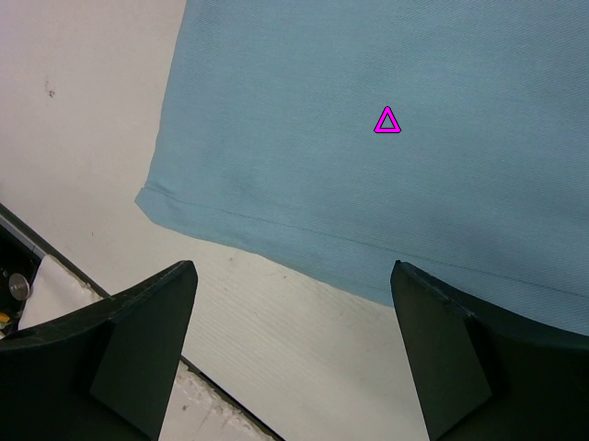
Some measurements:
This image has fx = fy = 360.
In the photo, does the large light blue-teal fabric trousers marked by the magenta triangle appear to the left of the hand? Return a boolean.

False

